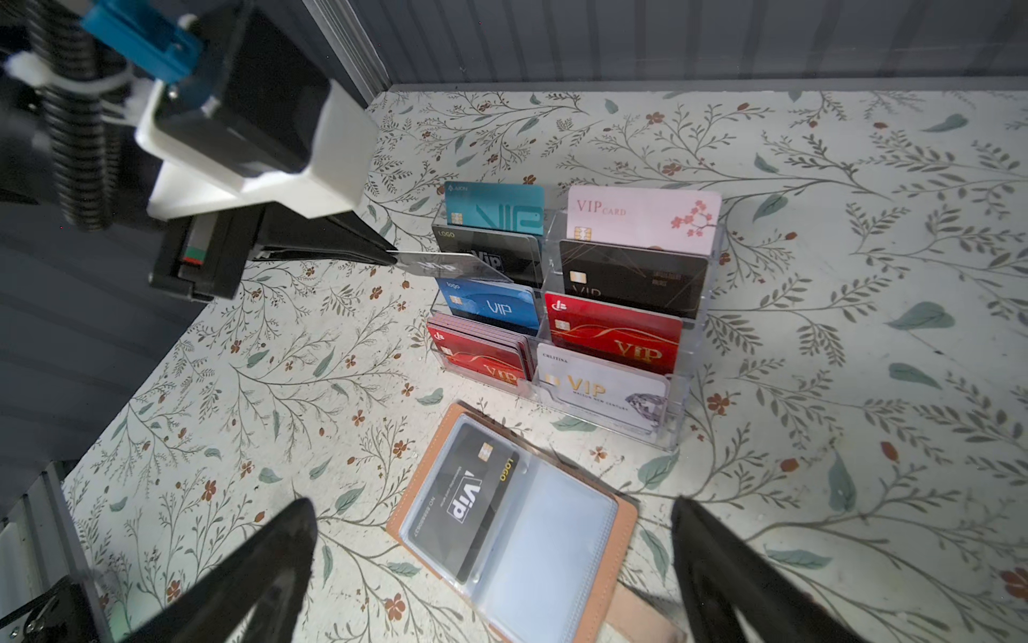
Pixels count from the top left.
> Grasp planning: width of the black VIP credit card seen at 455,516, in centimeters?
I'd put it at 5.3 centimeters.
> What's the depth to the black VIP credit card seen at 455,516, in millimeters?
261 millimeters.
